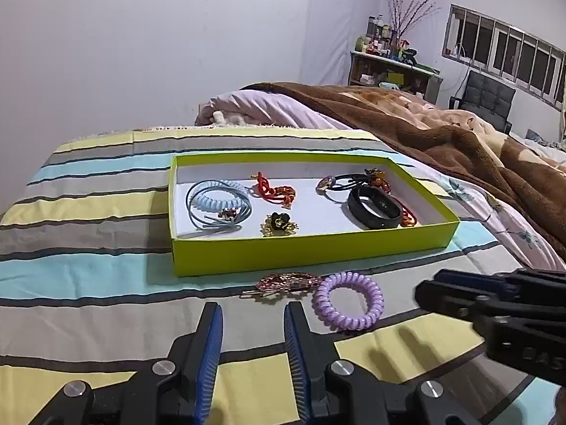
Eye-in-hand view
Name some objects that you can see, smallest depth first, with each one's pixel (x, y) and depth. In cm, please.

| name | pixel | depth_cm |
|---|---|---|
| purple spiral hair tie | [323, 306] | 20.3 |
| pink hair clip | [290, 281] | 21.7 |
| light blue bracelet | [234, 212] | 26.4 |
| light blue bracelet | [201, 201] | 28.5 |
| red braided bracelet | [408, 219] | 29.8 |
| black wristband | [393, 212] | 30.0 |
| red braided bracelet | [284, 195] | 30.7 |
| black cord bracelet | [373, 177] | 34.3 |
| black office chair | [489, 99] | 166.8 |

